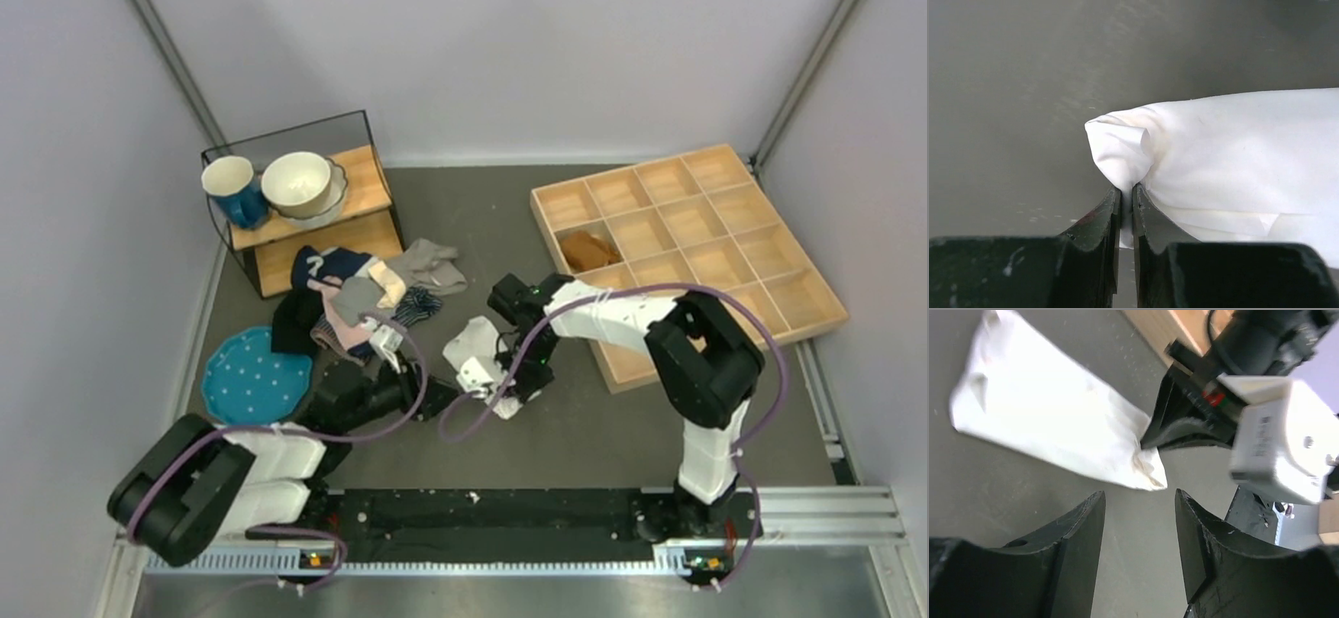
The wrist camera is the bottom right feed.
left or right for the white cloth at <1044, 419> left
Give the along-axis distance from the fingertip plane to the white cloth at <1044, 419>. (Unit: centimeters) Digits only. 7.6
